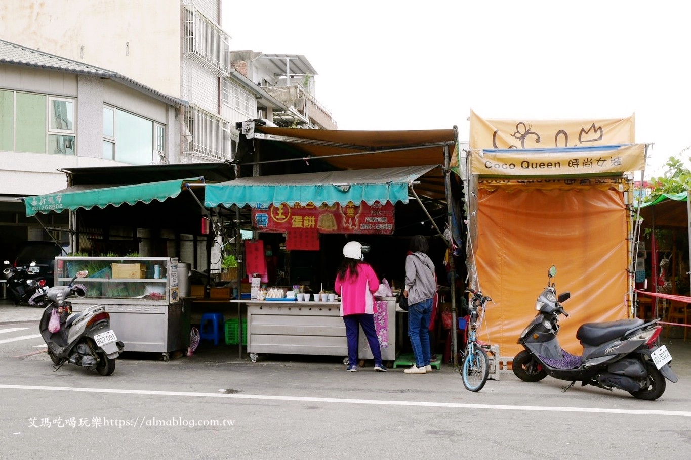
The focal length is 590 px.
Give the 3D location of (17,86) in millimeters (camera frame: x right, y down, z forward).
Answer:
(-9823, -4304, 17734)

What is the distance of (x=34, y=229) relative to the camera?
790 inches

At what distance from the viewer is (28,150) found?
17.9m

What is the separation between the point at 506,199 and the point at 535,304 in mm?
1639

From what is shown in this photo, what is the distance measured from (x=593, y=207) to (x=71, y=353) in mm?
7723

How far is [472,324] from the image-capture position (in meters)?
7.74

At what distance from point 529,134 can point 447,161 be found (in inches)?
46.7

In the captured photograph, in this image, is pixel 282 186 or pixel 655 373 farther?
pixel 282 186

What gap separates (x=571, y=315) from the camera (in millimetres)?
8758

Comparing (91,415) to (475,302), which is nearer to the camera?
(91,415)

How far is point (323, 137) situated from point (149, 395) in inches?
171

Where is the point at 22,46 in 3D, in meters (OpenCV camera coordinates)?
(-11.23, -6.37, 20.53)

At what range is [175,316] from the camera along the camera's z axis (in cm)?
944

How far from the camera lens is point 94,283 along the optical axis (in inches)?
379

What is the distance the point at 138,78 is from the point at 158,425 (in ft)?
66.4

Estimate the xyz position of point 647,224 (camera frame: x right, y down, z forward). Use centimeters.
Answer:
(654, -13, 1281)

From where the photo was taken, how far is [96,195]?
9359 mm

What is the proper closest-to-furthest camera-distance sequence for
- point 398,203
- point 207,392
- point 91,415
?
point 91,415 → point 207,392 → point 398,203

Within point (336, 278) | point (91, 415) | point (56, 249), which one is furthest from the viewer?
point (56, 249)

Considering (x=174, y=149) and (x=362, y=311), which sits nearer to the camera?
(x=362, y=311)

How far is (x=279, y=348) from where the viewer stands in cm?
899

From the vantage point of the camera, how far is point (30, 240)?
18.4m

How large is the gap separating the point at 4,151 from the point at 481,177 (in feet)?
50.1
